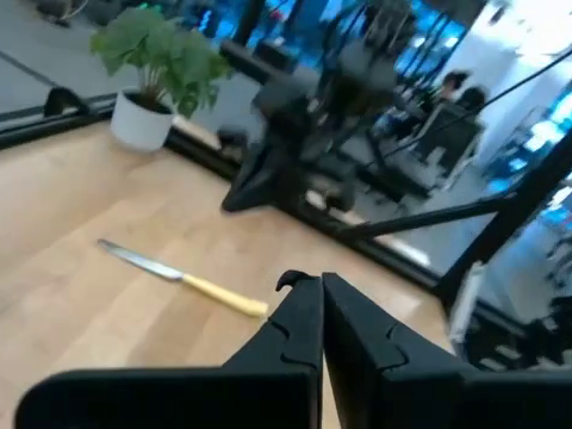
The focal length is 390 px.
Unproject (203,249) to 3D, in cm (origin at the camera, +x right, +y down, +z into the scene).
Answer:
(-11.5, 4.9, 53.3)

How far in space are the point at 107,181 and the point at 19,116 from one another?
7.056 ft

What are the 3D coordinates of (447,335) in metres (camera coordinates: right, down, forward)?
(0.275, 0.207, 0.657)

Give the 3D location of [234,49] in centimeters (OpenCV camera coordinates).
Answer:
(-16.0, -50.7, 118.4)

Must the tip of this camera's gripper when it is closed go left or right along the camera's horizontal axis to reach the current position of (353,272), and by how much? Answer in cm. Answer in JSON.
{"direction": "right", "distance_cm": 11.0}

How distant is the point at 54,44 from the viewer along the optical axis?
3284 mm

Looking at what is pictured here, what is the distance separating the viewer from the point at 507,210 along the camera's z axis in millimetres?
665

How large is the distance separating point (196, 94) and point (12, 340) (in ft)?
1.34

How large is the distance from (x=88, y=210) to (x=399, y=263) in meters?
0.56

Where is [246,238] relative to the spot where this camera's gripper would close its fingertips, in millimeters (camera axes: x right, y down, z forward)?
(-72, 18, 498)

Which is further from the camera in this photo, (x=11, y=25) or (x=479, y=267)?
(x=11, y=25)

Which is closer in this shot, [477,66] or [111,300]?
[111,300]

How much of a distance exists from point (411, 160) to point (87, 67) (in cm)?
306.3

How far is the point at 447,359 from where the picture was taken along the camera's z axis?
0.06 m

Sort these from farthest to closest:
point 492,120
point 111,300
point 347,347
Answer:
point 492,120, point 111,300, point 347,347

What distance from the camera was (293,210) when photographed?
2.443ft

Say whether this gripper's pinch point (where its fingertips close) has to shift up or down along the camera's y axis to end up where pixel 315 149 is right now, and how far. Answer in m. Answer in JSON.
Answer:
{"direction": "up", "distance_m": 0.089}

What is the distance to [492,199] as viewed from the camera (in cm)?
66.4

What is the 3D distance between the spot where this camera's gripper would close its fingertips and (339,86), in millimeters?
323

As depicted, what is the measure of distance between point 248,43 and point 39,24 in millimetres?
3384

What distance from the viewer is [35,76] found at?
105.37 inches

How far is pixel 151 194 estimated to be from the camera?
581 mm

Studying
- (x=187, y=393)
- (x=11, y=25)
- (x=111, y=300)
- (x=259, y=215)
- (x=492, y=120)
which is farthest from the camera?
(x=492, y=120)

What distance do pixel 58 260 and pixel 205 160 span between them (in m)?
0.38

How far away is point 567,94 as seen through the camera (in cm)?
421.6

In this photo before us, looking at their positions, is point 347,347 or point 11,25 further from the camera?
point 11,25

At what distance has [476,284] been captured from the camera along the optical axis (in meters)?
0.70
